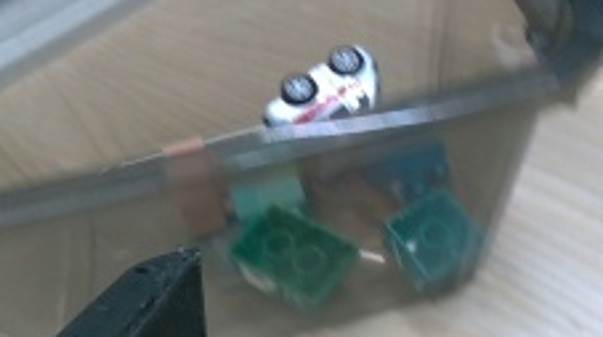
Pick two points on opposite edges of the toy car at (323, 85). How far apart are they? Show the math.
Actual size ≈ 4.8 cm
Opposite edges: (280, 96), (378, 72)
Size in the image = √((378 − 280)² + (96 − 72)²) = 101 px
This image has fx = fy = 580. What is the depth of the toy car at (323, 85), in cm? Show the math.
Depth = focal length × actual size / size in the image = 580 × 4.8 / 101 = 27.6 cm
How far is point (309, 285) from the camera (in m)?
0.211
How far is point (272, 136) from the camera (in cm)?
13.5
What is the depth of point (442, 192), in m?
0.181
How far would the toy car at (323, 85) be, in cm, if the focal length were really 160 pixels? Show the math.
Depth = focal length × actual size / size in the image = 160 × 4.8 / 101 = 7.6 cm
